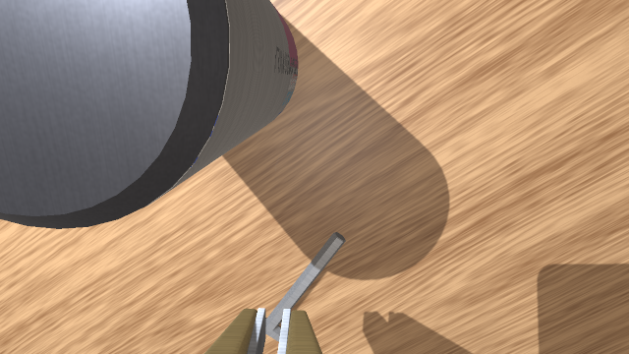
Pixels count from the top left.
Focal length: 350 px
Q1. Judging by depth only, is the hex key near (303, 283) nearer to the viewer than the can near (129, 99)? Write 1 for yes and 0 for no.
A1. 0

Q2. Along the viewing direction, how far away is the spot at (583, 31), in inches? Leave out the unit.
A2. 6.1

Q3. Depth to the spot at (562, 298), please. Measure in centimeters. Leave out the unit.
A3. 19.1

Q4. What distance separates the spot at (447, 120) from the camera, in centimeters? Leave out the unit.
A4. 16.9

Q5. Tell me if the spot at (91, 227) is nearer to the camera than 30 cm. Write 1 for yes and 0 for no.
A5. 1

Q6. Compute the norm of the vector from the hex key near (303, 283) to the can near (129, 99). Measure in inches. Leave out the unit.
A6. 6.1

